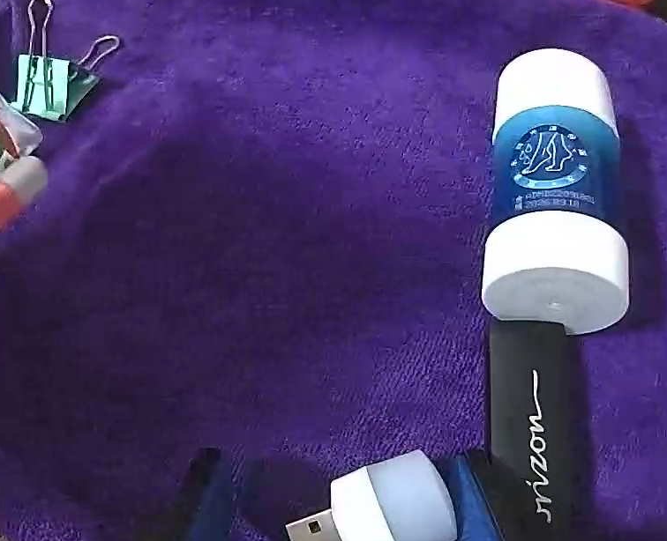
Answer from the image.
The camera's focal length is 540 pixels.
- Depth reading at the small white USB plug at (384, 523) (cm)? Roughly is fine. Format: JSON
- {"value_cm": 10}
- I'd like the distance from the camera to the surface at (321, 265). In cm, please. Roughly is fine. Format: JSON
- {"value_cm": 15}
- Please identify which of the surface at (389, 77) and the surface at (61, 352) is nearest the camera. Format: JSON
- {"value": "surface at (61, 352)"}
- Which one is deeper in the image, the surface at (302, 373) or the surface at (168, 137)? Format: JSON
- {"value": "surface at (168, 137)"}
- what depth is the surface at (63, 429) at
In cm, please. Roughly is fine. Format: JSON
- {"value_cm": 14}
